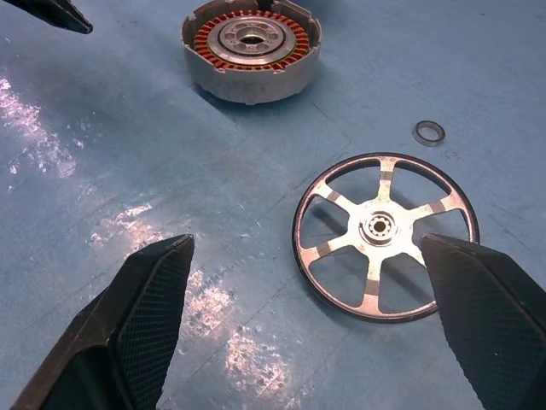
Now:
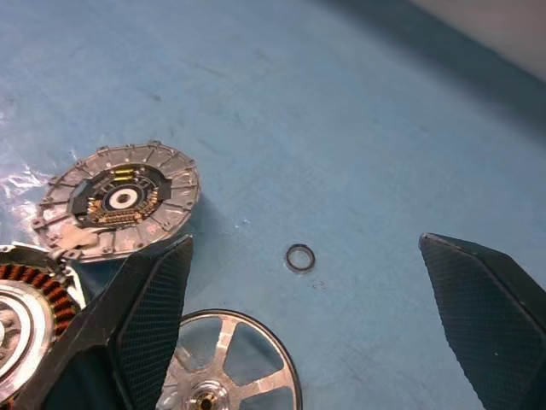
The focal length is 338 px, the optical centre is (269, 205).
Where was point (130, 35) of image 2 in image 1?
out of view
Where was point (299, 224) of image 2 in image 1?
[420, 105]
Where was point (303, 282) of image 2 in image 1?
[434, 153]
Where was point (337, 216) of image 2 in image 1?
[456, 98]
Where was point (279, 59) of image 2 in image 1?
out of view
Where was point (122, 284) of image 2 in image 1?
on the gripper
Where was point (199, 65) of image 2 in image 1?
out of view
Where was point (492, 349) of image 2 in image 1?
on the gripper
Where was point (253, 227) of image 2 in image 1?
[377, 109]
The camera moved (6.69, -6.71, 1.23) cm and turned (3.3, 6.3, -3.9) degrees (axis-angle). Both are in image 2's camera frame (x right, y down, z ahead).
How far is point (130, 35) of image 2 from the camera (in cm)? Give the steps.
In image 1: out of view, so can't triangulate
Depth by eye ≈ 33.7 cm
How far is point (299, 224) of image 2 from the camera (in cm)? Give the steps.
In image 1: (420, 105)
Lens distortion: small
Corrected for the turn = (420, 105) rotated by (-3.3, -6.3, 3.9) degrees = (381, 138)
Parallax in y = 138 - 224 = -86 px
Pixels from centre = 138 - 205 = -67 px
Depth = (focal length × move down - pixels from centre × move ahead) / parallax = (338 × (-6.71) - (-67) × 1.23) / (-86) = (-2267.98 - (-82.41)) / (-86) = -2185.57 / (-86) = 25.4 cm
